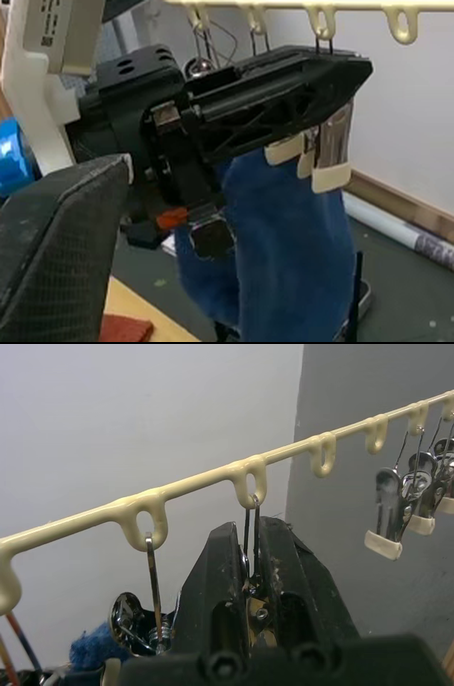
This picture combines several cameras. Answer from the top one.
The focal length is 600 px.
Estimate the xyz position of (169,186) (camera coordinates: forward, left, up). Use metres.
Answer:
(0.215, 0.020, -0.005)

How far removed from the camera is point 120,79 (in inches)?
7.88

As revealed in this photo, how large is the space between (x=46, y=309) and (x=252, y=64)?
15.3 centimetres

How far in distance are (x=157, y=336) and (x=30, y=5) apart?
31.1cm

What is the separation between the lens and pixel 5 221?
79 mm

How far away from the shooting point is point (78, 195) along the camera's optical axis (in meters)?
0.085

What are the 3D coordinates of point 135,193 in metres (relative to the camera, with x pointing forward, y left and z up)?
(0.214, 0.031, -0.007)

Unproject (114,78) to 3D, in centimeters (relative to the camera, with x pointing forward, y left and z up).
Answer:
(20.3, 3.8, 3.2)

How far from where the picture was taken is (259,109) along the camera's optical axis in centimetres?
20.2

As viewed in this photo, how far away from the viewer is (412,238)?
1.234 meters

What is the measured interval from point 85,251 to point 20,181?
0.122 metres

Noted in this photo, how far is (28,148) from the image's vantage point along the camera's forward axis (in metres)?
0.198

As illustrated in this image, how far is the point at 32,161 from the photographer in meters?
0.199

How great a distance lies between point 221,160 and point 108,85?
46 mm

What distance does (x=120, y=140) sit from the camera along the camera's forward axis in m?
0.200

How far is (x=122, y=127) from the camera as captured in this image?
19.9 centimetres
